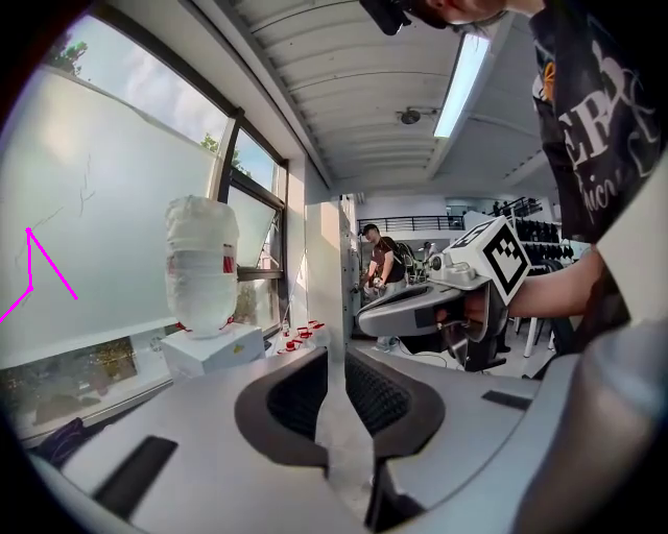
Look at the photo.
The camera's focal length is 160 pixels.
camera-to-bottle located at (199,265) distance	0.39 m.
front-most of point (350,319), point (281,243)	Point (281,243).
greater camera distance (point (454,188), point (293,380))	Point (454,188).
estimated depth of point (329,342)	1.65 m.
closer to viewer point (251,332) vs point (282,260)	Point (251,332).
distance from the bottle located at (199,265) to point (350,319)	1.97 m.
